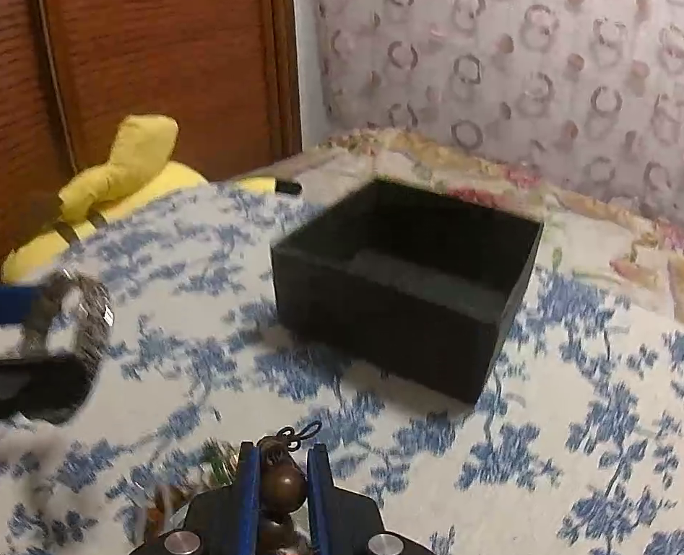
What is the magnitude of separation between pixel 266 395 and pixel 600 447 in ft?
0.597

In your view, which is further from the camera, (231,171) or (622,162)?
(622,162)

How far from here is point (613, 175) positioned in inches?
68.76

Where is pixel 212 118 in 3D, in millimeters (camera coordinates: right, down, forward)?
(-339, -450, 1139)

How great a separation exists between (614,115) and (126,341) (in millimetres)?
2080

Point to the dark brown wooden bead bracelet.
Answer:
(282,486)

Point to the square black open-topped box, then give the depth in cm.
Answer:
[401,288], 20.6 cm

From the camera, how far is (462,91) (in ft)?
6.363

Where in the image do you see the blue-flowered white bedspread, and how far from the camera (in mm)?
(647, 454), 186 mm

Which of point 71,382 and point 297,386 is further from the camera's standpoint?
point 297,386

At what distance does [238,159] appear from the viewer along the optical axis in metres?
1.280

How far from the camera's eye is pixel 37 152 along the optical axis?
739mm

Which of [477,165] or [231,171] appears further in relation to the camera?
[477,165]

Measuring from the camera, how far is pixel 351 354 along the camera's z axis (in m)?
0.249

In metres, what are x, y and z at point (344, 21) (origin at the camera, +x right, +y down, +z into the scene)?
(0.054, -1.320, 2.013)

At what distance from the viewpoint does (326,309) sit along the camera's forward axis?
0.240m

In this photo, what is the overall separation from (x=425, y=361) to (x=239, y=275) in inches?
6.41

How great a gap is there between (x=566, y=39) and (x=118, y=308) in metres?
2.047

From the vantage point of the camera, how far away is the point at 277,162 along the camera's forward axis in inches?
51.69

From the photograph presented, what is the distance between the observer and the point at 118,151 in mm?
618
